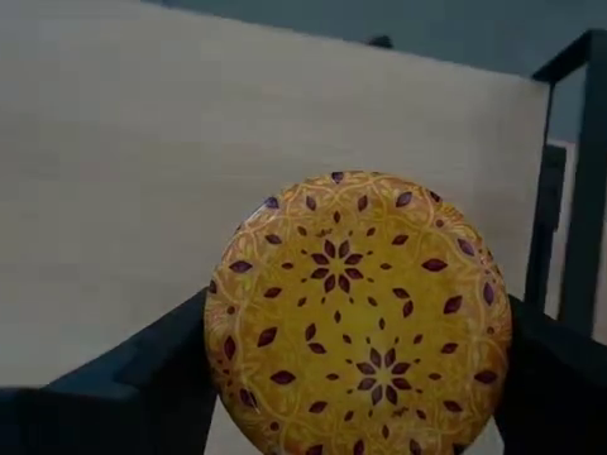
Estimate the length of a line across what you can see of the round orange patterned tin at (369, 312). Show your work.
Physical size ~ 5.7 cm
Edge pixels: (204, 312), (510, 312)
Size in pixels = 510 - 204 = 306 px
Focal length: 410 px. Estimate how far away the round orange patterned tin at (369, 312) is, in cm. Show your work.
Depth = focal length * physical size / size in pixels = 410 * 5.7 / 306 = 7.6 cm
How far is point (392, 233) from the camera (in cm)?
7.9
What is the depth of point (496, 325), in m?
0.076
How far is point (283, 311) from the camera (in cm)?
7.6
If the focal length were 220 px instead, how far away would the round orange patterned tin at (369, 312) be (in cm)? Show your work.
Depth = focal length * physical size / size in pixels = 220 * 5.7 / 306 = 4.1 cm
